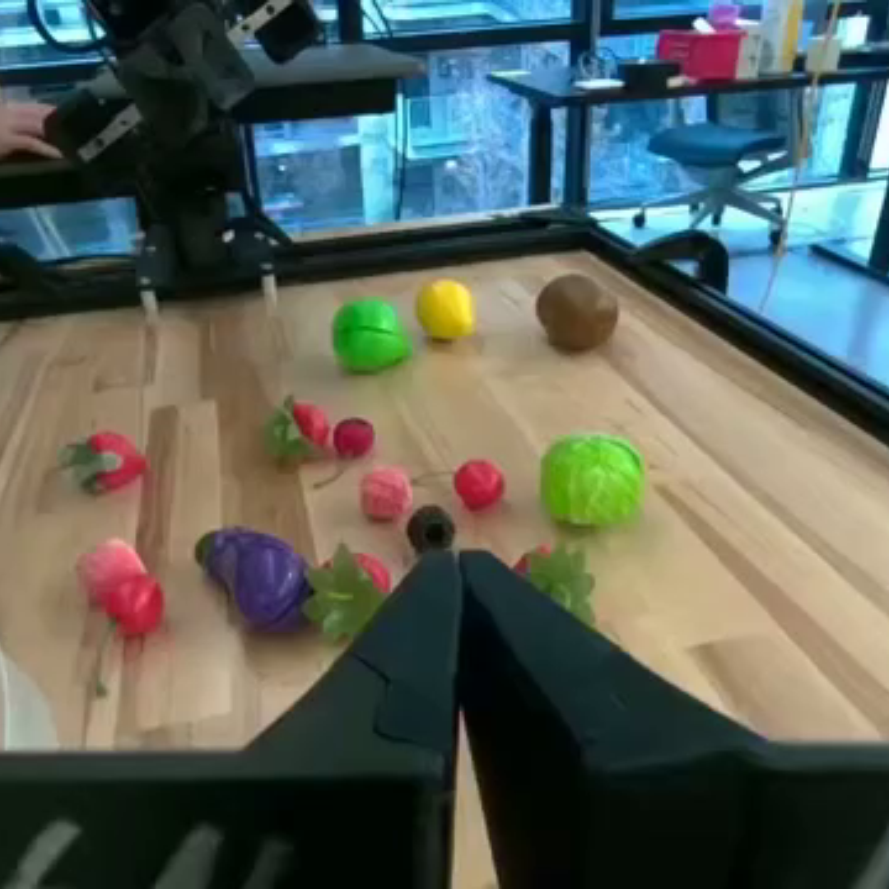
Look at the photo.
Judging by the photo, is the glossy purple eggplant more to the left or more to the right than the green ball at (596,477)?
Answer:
left
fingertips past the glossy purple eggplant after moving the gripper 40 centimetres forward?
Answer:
yes
